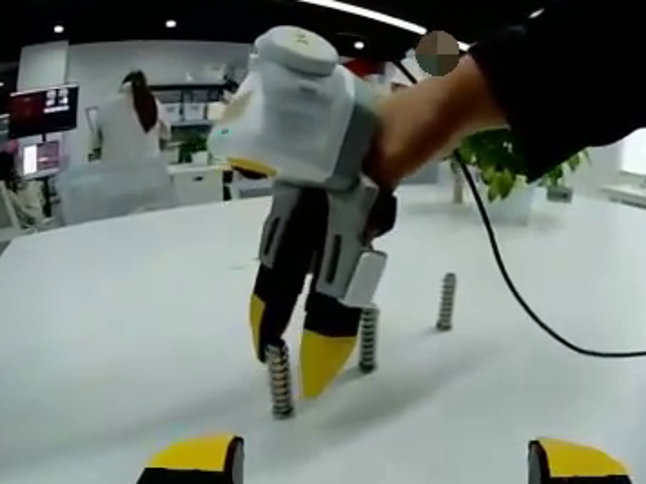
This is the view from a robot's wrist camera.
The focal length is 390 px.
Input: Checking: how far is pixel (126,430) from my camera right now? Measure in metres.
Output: Roughly 0.224 metres.
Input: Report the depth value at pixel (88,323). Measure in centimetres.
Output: Roughly 37.9 centimetres.
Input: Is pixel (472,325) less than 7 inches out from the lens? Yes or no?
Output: No.
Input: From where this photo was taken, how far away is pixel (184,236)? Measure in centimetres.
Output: Roughly 75.7 centimetres.
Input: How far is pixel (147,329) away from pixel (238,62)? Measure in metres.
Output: Roughly 6.036 metres.
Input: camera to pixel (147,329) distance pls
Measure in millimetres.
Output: Roughly 375 millimetres.
